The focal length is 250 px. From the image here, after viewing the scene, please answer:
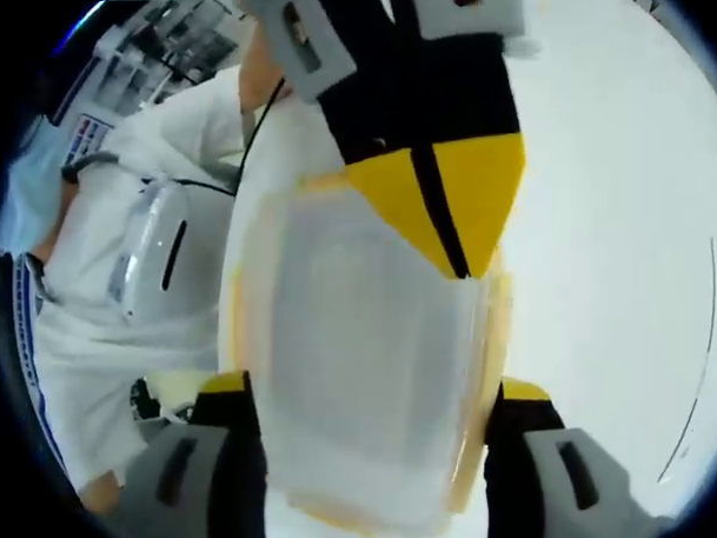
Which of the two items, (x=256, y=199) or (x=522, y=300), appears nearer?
(x=522, y=300)

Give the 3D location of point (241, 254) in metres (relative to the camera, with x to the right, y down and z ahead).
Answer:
(-0.118, -0.014, 0.230)

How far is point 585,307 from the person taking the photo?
110 mm

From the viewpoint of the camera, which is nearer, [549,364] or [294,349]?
[549,364]

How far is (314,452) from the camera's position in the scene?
0.571 feet

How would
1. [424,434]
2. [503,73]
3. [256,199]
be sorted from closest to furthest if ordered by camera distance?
[503,73]
[424,434]
[256,199]

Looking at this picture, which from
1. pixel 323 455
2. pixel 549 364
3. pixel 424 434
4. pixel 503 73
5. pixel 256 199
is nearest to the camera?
pixel 503 73

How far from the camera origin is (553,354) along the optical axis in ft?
0.380

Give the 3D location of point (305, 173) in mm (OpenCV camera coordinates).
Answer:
(-49, -86, 210)

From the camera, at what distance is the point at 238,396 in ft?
0.258

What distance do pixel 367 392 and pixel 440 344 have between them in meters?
0.064

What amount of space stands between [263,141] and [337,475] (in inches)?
13.81

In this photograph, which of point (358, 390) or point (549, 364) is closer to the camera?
point (549, 364)

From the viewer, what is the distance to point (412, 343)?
156 millimetres

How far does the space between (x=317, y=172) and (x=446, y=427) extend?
0.227m

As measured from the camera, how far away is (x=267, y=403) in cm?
19.9

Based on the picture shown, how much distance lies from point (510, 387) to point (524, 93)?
0.225 metres

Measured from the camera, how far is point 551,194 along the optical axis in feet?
0.416

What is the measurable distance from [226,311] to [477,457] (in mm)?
249

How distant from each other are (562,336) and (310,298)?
185 mm

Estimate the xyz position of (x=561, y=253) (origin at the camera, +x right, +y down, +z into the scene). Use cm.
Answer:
(13.1, -1.0, 12.2)

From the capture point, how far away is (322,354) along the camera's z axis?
18.1 cm

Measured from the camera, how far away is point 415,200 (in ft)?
0.198
